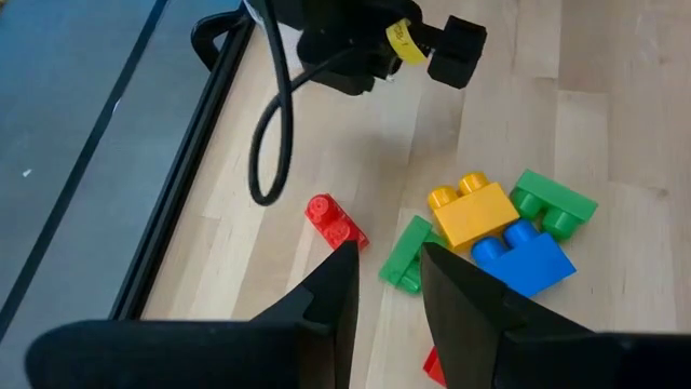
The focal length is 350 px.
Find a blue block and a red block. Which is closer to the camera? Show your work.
Blue block: at (531, 265), depth ≈ 28.4 cm
Red block: at (325, 214), depth ≈ 32.5 cm
Comparison: 28.4 < 32.5
Closer: blue block
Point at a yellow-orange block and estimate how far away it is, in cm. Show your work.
Position in the image: (473, 214)
Edges: (440, 226), (501, 190)
Apparent size = √((501 - 440)² + (226 - 190)²) = 71 px
True size ≈ 6.4 cm
Distance = focal length · true size / apparent size = 350 · 6.4 / 71 = 31.5 cm
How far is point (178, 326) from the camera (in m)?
0.04
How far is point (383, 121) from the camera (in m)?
0.39
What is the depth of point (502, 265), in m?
0.29
